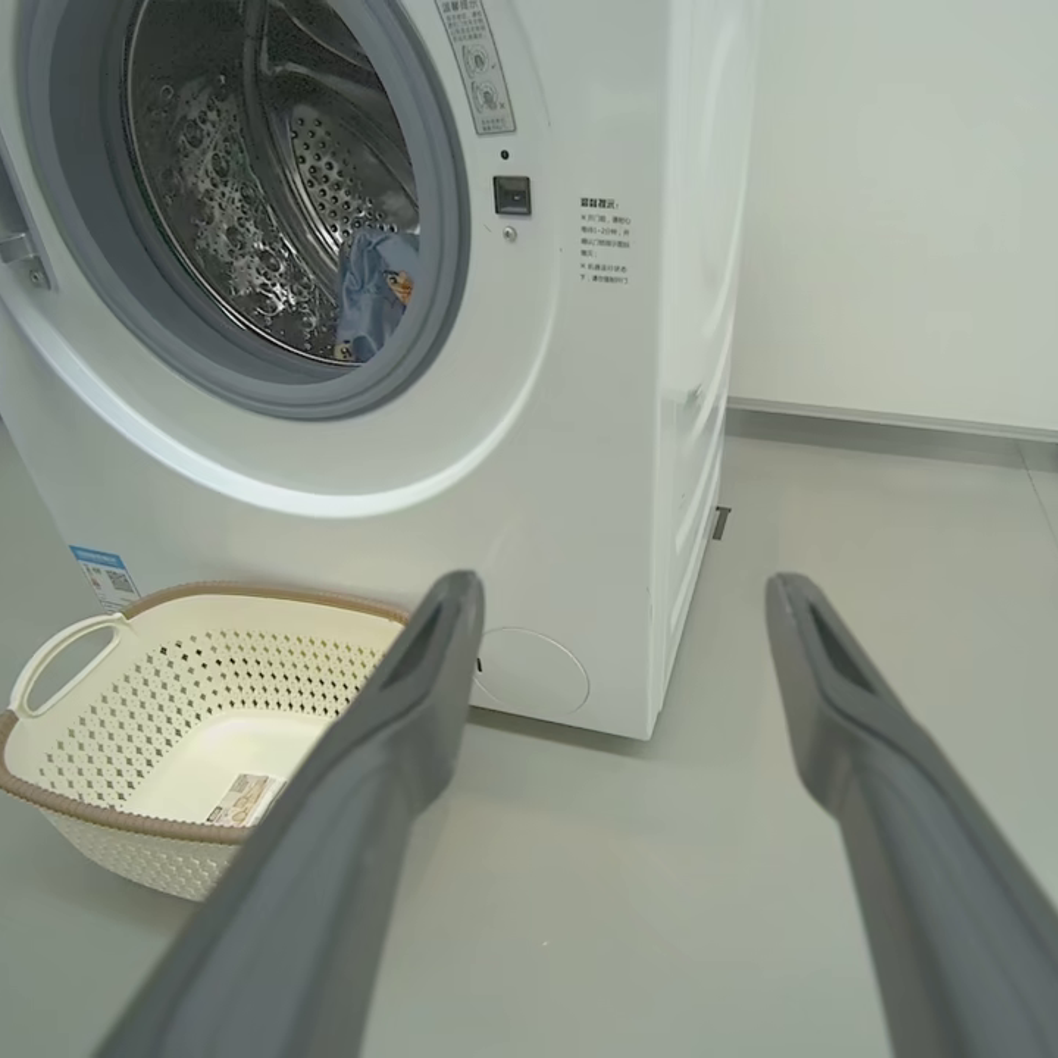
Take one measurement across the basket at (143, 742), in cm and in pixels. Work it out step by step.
Actual size ≈ 23.9 cm
Edge pixels: (70, 840), (259, 589)
Size in pixels = √((259 − 70)² + (840 − 589)²) = 314 px
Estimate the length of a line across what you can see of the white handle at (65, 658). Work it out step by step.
Actual size ≈ 10.5 cm
Edge pixels: (11, 709), (115, 614)
Size in pixels = √((115 − 11)² + (709 − 614)²) = 141 px
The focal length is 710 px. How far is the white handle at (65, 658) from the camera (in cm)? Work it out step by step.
Distance from the camera = focal length × actual size ÷ size in pixels = 710 × 10.5 ÷ 141 = 52.9 cm
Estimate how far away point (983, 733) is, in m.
0.695
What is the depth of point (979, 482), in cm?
109.5
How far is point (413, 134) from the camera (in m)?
0.417
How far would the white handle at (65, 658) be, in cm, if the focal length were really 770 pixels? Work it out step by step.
Distance from the camera = focal length × actual size ÷ size in pixels = 770 × 10.5 ÷ 141 = 57.3 cm
